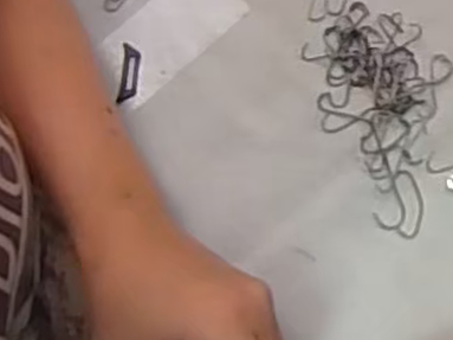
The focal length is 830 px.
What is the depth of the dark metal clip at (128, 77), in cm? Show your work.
Endpoints: (127, 42), (120, 104)
Real span ≈ 3.7 cm
Span in the image = √((127 − 120)² + (104 − 42)²) = 62 px
Distance = focal length × real span / span in the image = 830 × 3.7 / 62 = 49.5 cm
